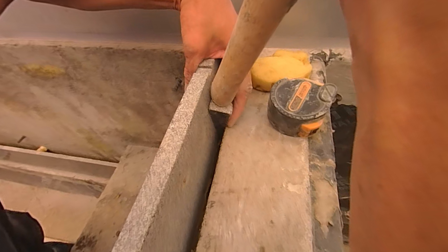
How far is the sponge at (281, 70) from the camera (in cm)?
30.3
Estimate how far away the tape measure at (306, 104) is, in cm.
24.9
